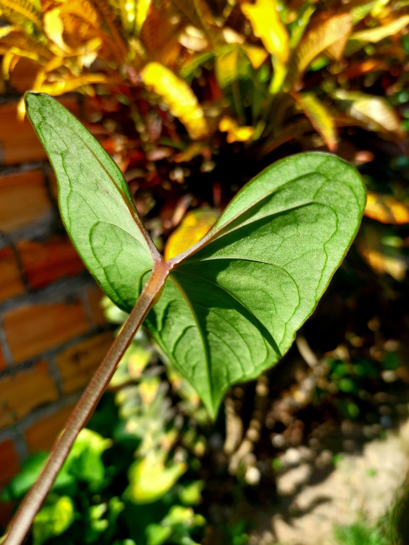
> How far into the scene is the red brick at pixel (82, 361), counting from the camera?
28.3 in
